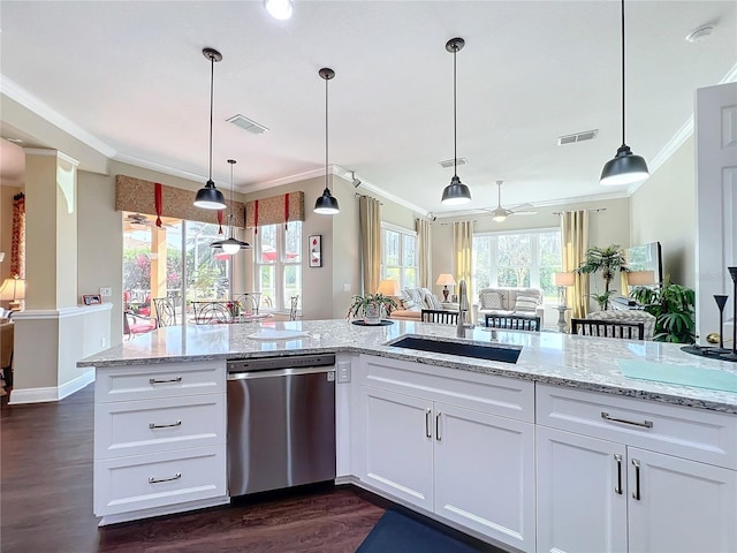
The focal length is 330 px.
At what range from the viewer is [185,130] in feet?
12.3

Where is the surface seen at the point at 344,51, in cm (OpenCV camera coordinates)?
(-18, -168, 244)

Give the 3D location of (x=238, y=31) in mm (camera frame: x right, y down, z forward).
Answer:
(-890, -1680, 2248)

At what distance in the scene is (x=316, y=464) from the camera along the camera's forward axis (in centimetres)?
203

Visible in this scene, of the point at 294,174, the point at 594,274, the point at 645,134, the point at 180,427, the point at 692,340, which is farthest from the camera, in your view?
the point at 594,274

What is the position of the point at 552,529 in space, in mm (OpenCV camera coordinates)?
(794, 1093, 1415)

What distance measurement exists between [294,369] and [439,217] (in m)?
7.58

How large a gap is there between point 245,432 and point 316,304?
3445mm

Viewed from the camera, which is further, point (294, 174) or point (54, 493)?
point (294, 174)

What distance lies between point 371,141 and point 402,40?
1797 mm

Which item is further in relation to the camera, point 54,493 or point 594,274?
point 594,274

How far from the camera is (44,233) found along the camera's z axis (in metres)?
3.59

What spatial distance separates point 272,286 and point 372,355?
4.41 m

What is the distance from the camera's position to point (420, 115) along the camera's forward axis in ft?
11.4

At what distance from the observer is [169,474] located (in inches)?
71.3

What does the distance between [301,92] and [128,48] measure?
1.29 meters

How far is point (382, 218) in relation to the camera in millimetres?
6730

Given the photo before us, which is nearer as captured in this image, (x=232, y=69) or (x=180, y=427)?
(x=180, y=427)

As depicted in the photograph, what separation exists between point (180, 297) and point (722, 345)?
620 cm

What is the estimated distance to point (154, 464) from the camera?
1785 mm

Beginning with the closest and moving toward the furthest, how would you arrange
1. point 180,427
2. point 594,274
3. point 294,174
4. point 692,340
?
point 180,427, point 692,340, point 294,174, point 594,274

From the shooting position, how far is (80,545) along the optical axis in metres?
1.67

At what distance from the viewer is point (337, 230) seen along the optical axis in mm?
5230
